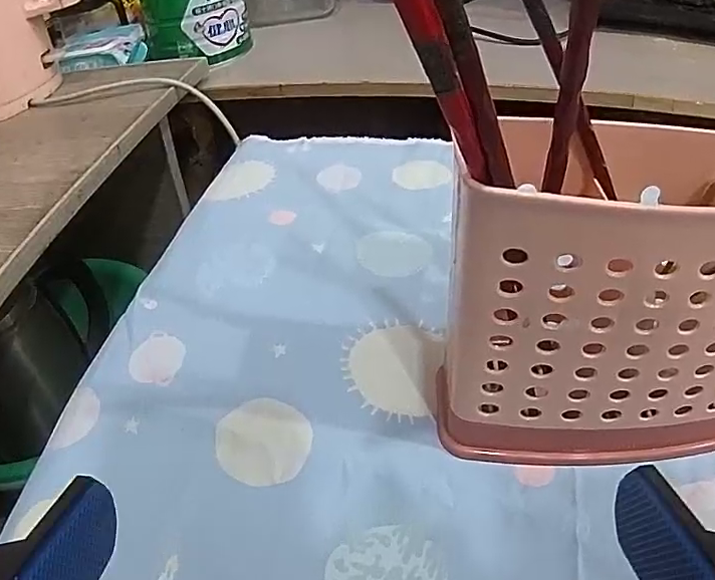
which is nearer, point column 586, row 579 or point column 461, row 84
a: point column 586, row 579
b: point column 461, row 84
b
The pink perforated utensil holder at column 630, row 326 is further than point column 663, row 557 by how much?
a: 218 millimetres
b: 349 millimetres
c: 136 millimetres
c
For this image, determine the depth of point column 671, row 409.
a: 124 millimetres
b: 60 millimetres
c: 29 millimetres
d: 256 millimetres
d
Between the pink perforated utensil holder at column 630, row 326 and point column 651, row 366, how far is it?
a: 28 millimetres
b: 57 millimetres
a
